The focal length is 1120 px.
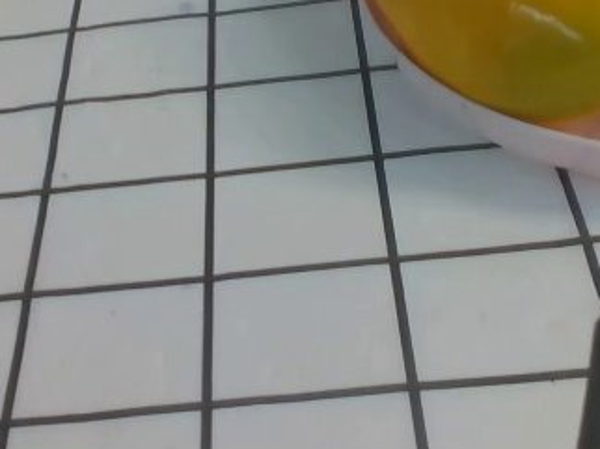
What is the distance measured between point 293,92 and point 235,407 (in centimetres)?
11.4

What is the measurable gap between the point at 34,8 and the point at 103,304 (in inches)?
5.74

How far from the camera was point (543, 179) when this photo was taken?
0.305m

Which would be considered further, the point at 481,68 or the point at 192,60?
the point at 192,60

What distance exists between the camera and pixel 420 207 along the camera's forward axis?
303 mm

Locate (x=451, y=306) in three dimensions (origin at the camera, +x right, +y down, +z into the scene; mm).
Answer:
(37, 20, 279)

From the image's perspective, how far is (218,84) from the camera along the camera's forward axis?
34.9 centimetres

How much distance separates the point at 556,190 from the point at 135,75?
0.138m

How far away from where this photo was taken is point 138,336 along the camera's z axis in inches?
11.12

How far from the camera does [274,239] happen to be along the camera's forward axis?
300 mm

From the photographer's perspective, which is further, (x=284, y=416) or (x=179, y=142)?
(x=179, y=142)

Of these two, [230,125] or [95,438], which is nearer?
[95,438]

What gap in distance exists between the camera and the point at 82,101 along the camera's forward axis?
0.350 m

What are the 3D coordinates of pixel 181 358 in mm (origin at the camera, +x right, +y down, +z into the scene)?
(-29, 33, 276)

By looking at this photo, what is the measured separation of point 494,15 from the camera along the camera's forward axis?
28.3 cm

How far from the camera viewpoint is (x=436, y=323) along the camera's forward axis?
27.6cm

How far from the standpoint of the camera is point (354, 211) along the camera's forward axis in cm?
30.4

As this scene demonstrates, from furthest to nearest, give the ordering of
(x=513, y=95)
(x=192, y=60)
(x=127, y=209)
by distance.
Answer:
(x=192, y=60)
(x=127, y=209)
(x=513, y=95)

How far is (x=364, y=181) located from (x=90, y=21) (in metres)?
0.128

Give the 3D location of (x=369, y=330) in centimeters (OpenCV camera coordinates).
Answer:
(1.7, 2.6, 27.6)

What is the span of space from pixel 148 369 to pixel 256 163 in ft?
0.245

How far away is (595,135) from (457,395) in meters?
0.091

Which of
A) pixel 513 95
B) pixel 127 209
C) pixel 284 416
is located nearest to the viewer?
pixel 284 416
